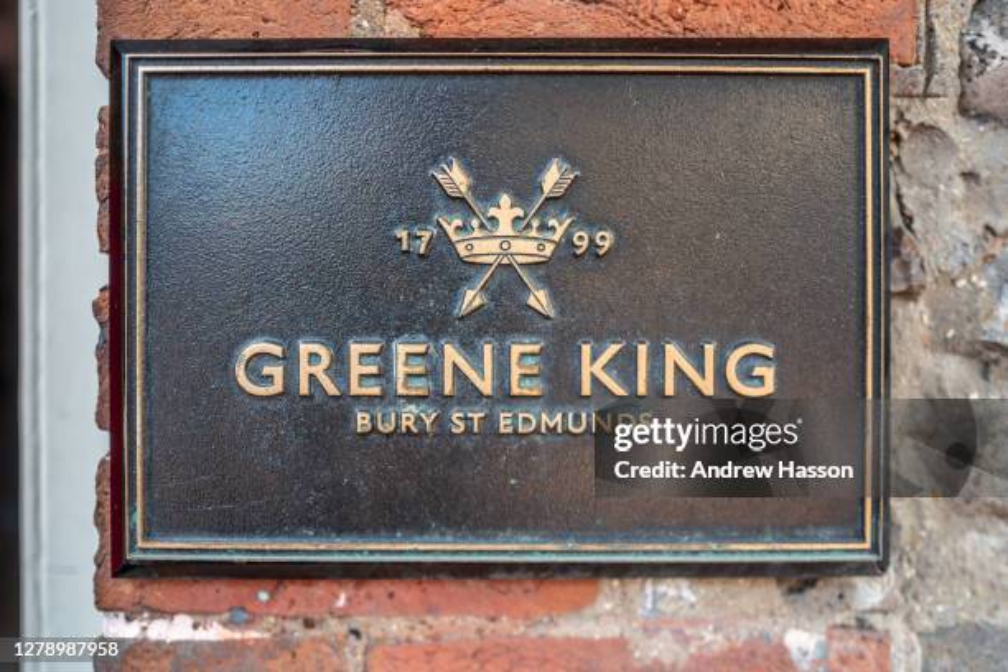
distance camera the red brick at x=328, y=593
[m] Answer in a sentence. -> The distance between the lens and the red brick at x=328, y=593 is 0.368 m.
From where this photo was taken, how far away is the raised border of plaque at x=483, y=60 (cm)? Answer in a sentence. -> The range from the camera to the raised border of plaque at x=483, y=60 is 35.8 cm.
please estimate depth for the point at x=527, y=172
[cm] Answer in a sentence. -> The camera is separated from the point at x=527, y=172 by 36.1 cm.
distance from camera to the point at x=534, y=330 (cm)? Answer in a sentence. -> The point at x=534, y=330 sits 36.2 cm from the camera.
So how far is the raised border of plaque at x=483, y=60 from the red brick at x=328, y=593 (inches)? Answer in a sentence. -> From the raised border of plaque at x=483, y=60 to the red brick at x=328, y=593 it is 9.3 in.
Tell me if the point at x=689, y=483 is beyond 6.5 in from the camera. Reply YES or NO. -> YES
